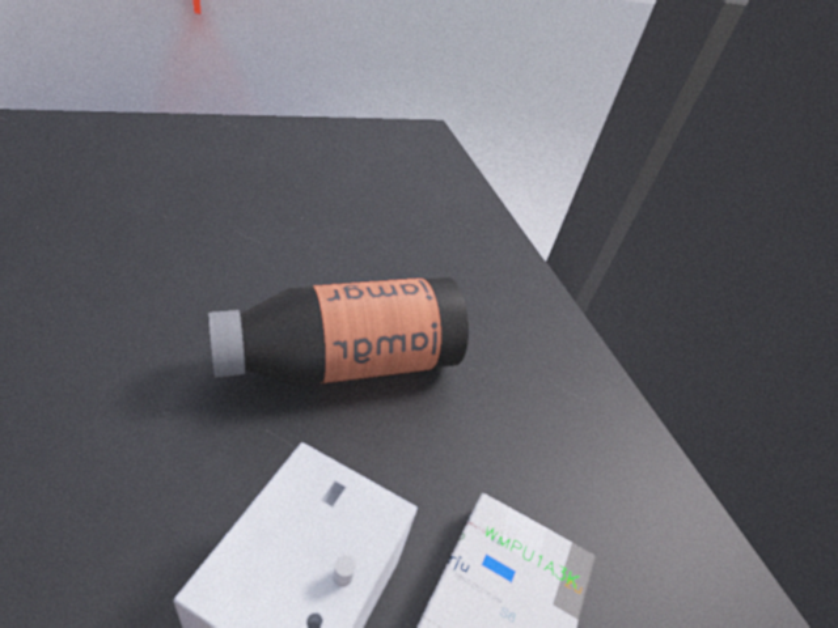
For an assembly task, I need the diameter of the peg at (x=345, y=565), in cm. 0.6 centimetres
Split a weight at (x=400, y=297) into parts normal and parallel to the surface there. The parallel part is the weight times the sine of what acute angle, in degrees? 7 deg
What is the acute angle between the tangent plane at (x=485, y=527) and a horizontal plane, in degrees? 0 deg
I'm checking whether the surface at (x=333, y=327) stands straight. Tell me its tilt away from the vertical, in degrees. 53 deg
